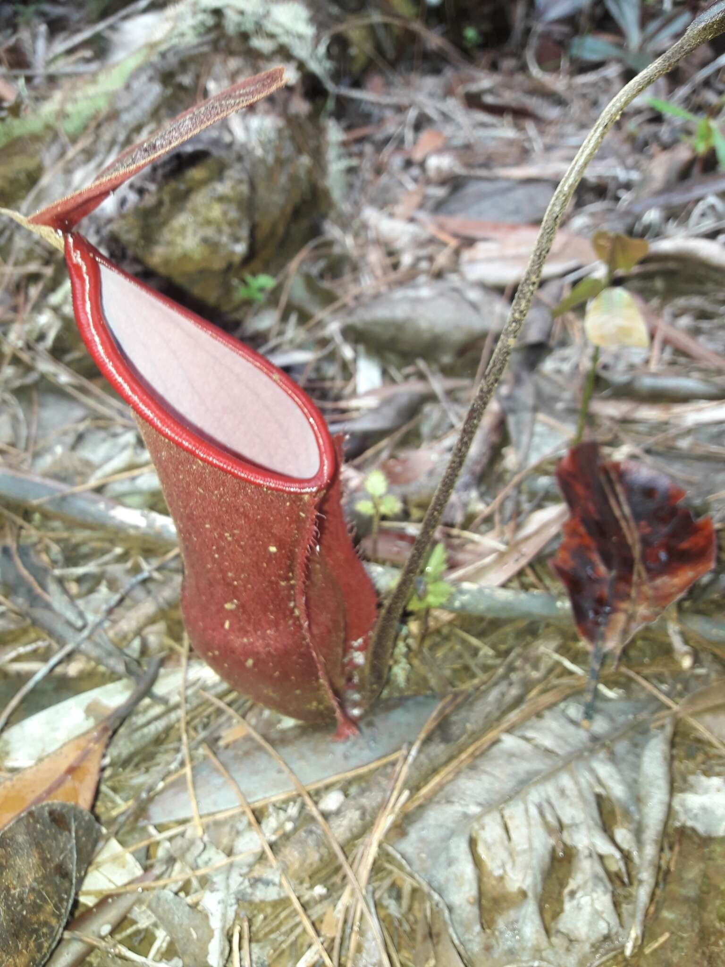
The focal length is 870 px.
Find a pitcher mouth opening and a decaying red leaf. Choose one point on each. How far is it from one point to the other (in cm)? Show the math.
Pitcher mouth opening: pixel (197, 380), depth ≈ 17.2 cm
Decaying red leaf: pixel (626, 546), depth ≈ 19.6 cm
Offset across the image ≈ 9.8 cm
Depth offset = 19.6 − 17.2 = 2.4 cm
Straight-line distance = √(offset across the image² + depth offset²) = √(9.8² + 2.4²) = 10.1 cm
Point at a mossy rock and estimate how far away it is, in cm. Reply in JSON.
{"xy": [233, 212], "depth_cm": 27.7}
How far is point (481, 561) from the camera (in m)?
0.219
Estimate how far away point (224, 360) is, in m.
0.169
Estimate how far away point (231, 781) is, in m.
0.185
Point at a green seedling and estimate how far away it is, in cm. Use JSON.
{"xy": [608, 307], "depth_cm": 20.0}
